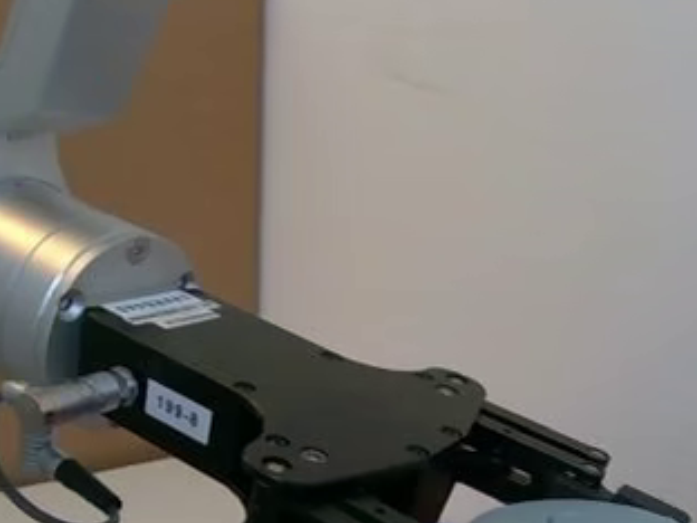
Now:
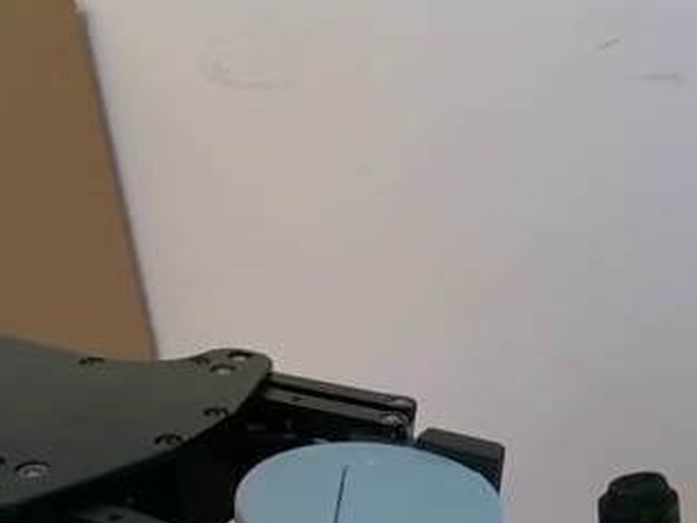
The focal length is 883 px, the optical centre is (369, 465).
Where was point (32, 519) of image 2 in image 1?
[314, 500]
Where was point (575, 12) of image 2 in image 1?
out of view
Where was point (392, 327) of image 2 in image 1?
[500, 342]
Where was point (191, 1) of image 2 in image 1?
out of view
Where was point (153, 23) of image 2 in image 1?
[334, 2]
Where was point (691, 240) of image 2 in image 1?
out of view
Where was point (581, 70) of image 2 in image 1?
out of view
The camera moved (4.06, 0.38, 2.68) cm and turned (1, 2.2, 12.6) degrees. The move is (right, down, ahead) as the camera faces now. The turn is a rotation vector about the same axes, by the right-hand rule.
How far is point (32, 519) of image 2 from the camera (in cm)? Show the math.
Same point in image 1: (314, 500)
Lens distortion: small
Corrected for the turn = (314, 500) rotated by (-1, -2.2, -12.6) degrees = (291, 530)
Disparity in x = 291 - 32 = 259 px
Pixels from centre = 291 - 369 = -78 px
Depth = (focal length * move right - pixels from centre * move ahead) / disparity = (883 * 4.06 - (-78) * 2.68) / 259 = (3584.98 - (-209.04)) / 259 = 3794.02 / 259 = 14.6 cm
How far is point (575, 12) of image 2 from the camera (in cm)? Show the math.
Same point in image 1: out of view, so can't triangulate
Estimated depth ≈ 53.4 cm
